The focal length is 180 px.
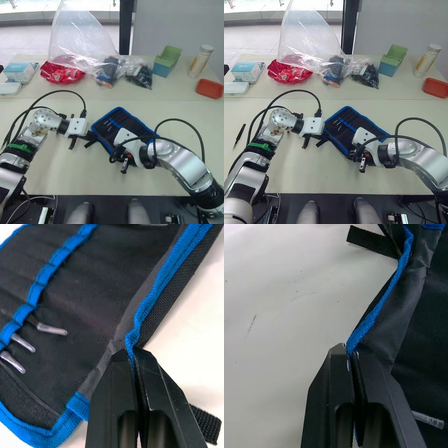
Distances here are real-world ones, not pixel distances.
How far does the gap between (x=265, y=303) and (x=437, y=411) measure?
0.471 feet

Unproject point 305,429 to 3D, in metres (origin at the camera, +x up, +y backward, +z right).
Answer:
(-0.028, -0.056, -0.009)

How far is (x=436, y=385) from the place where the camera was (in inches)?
4.27

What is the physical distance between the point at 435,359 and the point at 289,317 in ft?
0.34

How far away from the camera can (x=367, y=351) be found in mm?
79

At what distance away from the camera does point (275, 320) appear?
144 mm

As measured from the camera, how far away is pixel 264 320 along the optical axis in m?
0.15

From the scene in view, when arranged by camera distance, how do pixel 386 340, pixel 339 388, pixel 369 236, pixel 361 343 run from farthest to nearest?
1. pixel 369 236
2. pixel 386 340
3. pixel 361 343
4. pixel 339 388

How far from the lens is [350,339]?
88 mm

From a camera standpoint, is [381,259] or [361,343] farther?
[381,259]

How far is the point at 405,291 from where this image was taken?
4.98 inches

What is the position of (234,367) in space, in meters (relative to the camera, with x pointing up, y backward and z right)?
(-0.023, -0.131, -0.074)

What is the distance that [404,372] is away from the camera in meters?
0.11

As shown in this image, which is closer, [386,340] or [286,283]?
[386,340]

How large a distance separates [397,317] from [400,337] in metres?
0.01

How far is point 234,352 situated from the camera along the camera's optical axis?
137 mm

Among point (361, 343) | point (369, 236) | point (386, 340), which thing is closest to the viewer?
point (361, 343)

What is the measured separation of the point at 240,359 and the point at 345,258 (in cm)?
11.8

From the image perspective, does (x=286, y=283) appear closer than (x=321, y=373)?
No

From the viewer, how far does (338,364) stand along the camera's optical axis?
0.231 feet

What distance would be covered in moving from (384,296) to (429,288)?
0.123 feet

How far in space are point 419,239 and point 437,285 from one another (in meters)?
0.04

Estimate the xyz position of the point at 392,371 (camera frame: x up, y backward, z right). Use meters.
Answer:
(-0.020, -0.108, 0.033)
